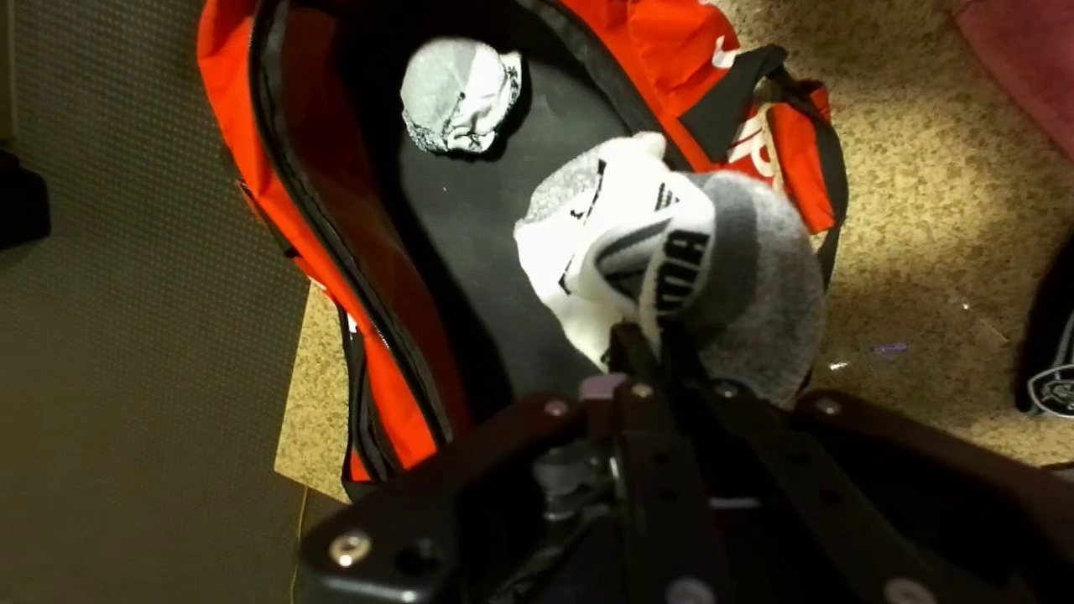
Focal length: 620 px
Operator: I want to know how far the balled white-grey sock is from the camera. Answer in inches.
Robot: 17 inches.
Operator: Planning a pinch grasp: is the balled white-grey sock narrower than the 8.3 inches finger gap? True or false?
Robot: True.
